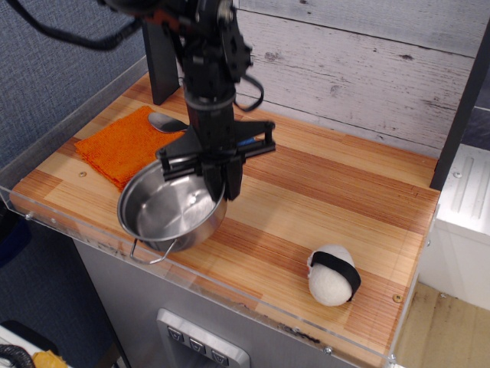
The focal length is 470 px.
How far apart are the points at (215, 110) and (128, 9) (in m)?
0.120
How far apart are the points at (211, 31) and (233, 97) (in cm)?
6.5
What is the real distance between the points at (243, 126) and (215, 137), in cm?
3.5
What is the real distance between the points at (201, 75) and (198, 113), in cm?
3.2
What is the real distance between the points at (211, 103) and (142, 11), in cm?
11.7
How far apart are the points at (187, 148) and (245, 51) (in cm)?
9.0
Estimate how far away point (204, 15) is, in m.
0.277
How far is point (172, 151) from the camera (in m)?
0.378
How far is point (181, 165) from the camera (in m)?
0.393
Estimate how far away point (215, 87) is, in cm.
33.7
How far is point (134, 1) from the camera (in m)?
0.228
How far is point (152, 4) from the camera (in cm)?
23.1
